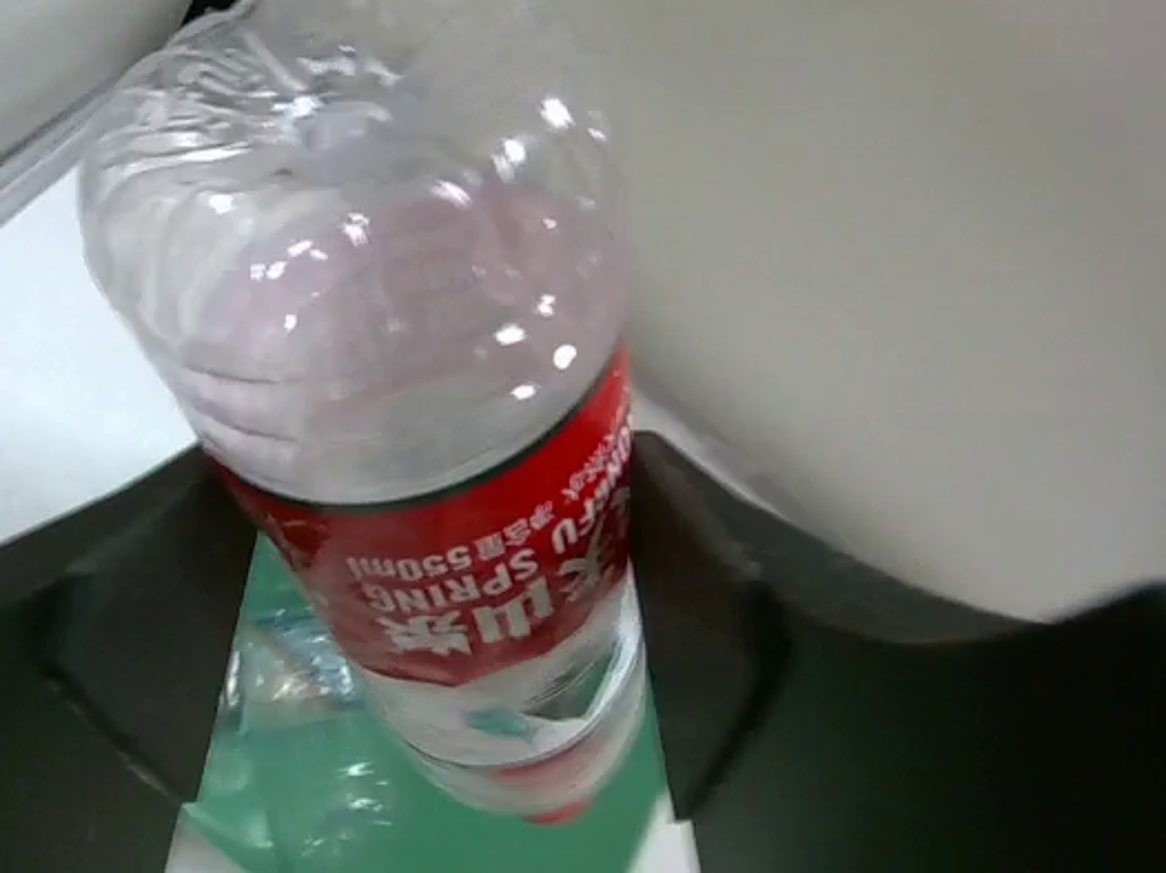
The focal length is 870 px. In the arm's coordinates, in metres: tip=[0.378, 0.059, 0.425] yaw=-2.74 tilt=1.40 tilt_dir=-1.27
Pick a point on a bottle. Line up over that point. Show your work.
Bottle: at (420, 521)
Where the gripper would land: (71, 687)
Error right in the picture ≈ -0.023 m, ignoring height (the point only appears right of the landing spot because of the viewpoint)
Error up in the picture ≈ -0.026 m, ignoring height (the point only appears above the landing spot because of the viewpoint)
Picture right, in the arm's axes = (cos(yaw), sin(yaw)) = (cos(-2.74), sin(-2.74)) = (-0.920, -0.391)
Picture up, in the arm's axes = (-sin(yaw), cos(yaw)) = (0.391, -0.920)
Move = error right × picture right + error up × picture up = -0.023 × (-0.920, -0.391) + (-0.026) × (0.391, -0.920) = (0.011, 0.033) m
Target = tip + move = (0.378, 0.059) + (0.011, 0.033) = (0.389, 0.092) m
Distance to move = √(0.011² + 0.033²) = 0.035 m
Lined up before the move (within 0.02 m)? 0.035 ≥ 0.02, so no
